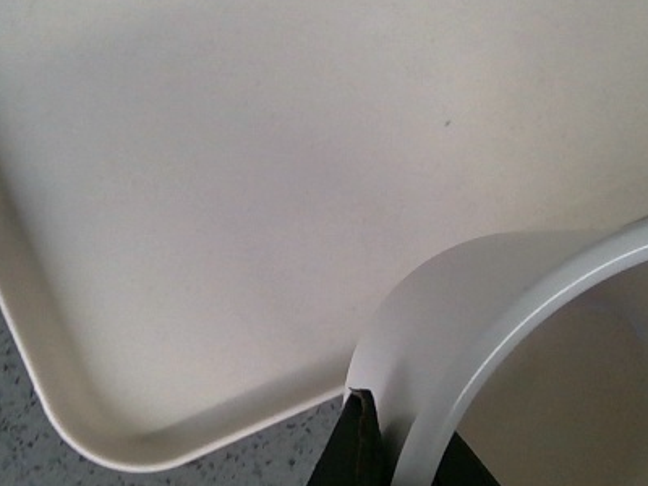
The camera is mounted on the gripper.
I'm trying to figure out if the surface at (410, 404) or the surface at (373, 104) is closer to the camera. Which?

The surface at (410, 404) is nearer.

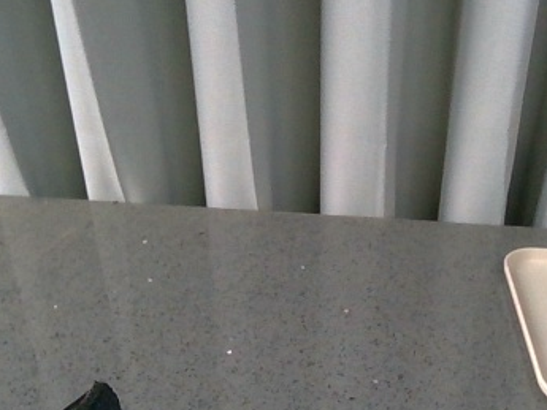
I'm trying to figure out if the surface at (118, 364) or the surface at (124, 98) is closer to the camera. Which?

The surface at (118, 364) is nearer.

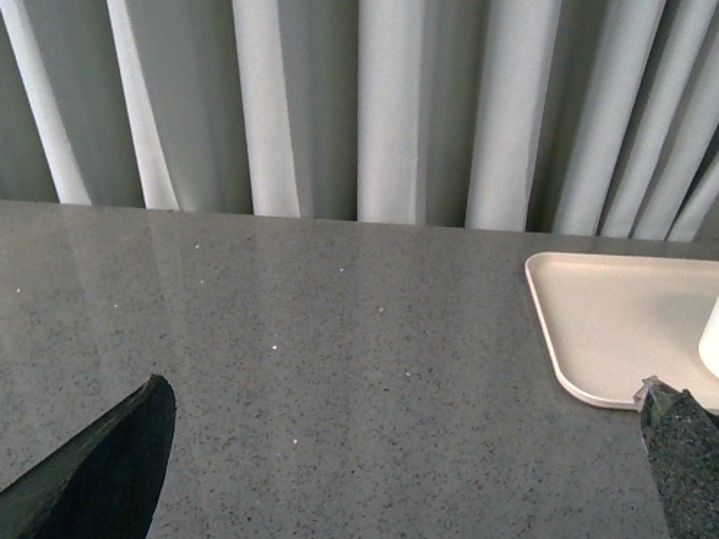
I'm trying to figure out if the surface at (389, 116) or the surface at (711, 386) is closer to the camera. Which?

The surface at (711, 386) is nearer.

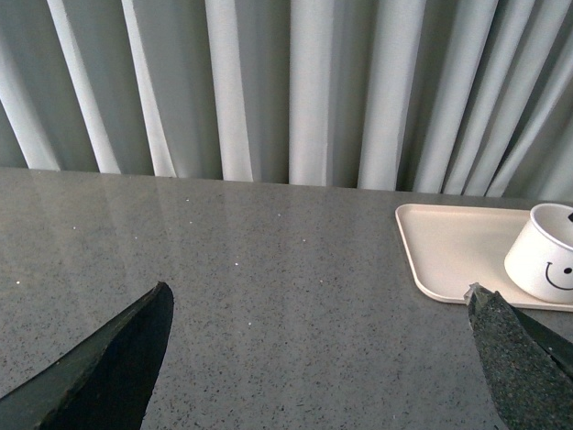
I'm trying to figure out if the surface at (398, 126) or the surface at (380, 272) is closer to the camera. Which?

The surface at (380, 272) is nearer.

